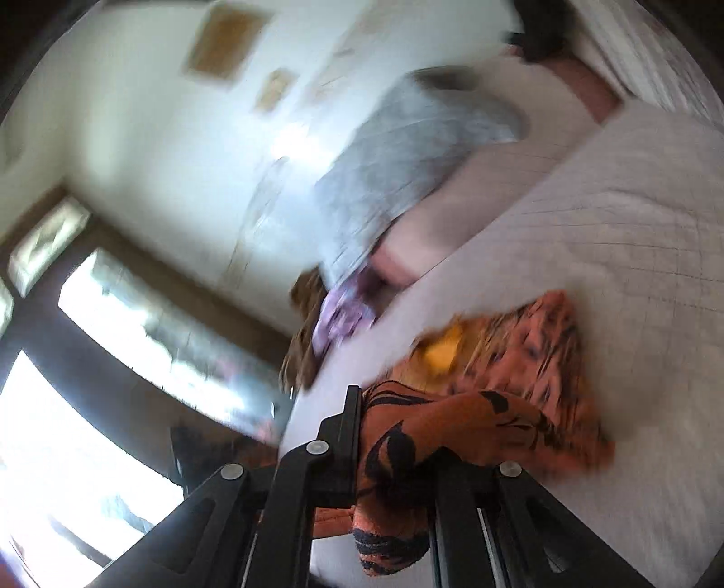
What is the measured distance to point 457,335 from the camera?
1.325ft

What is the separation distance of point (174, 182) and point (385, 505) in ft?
4.899

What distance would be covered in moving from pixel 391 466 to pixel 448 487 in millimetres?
17

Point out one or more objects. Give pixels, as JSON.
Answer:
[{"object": "orange garment", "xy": [498, 407]}]

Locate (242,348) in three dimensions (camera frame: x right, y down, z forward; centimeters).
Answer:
(-63.7, 15.9, 132.1)

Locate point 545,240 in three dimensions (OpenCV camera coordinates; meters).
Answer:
(0.278, -0.121, 0.358)

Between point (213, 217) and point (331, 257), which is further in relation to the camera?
point (213, 217)

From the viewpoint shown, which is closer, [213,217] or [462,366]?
[462,366]

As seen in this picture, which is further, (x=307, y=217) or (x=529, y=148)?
(x=307, y=217)

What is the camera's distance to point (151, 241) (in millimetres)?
1204

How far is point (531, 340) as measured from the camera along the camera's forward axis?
27.4cm

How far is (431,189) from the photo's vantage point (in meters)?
0.534

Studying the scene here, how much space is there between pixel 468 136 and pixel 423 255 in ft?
1.049

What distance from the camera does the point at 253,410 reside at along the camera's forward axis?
3.981ft

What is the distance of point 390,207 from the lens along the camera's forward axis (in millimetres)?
579

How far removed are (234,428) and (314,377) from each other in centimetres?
55.5

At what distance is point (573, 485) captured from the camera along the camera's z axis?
0.509ft

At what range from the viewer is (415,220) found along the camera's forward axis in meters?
0.623
